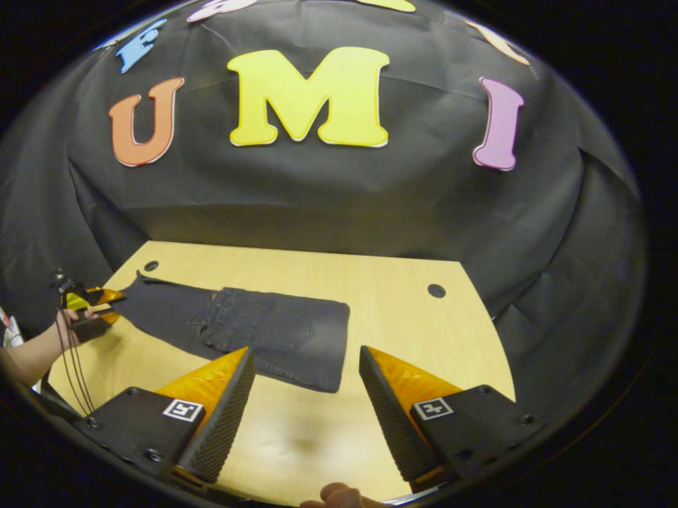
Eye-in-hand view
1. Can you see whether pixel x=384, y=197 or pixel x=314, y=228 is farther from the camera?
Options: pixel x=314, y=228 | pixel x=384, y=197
pixel x=314, y=228
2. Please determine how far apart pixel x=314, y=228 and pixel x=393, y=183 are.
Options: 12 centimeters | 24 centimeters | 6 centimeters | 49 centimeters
24 centimeters
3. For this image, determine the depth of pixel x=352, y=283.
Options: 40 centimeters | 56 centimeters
56 centimeters
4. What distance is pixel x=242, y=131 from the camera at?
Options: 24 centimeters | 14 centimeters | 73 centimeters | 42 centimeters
42 centimeters
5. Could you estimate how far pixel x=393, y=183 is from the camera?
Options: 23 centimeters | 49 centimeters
49 centimeters
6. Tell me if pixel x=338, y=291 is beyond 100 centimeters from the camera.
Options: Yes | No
No
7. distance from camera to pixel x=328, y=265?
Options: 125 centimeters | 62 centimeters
62 centimeters
